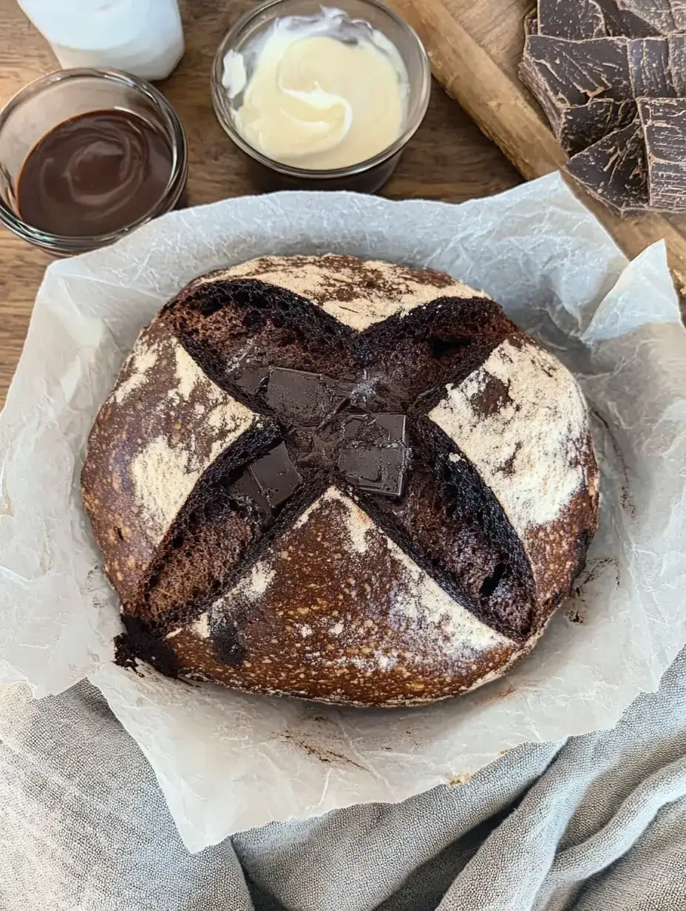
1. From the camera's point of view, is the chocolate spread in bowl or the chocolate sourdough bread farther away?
the chocolate spread in bowl
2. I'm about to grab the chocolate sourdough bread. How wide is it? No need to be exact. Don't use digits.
nineteen centimetres
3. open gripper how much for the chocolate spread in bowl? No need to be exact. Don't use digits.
seven centimetres
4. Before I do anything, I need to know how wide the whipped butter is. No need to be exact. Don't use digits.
eight centimetres
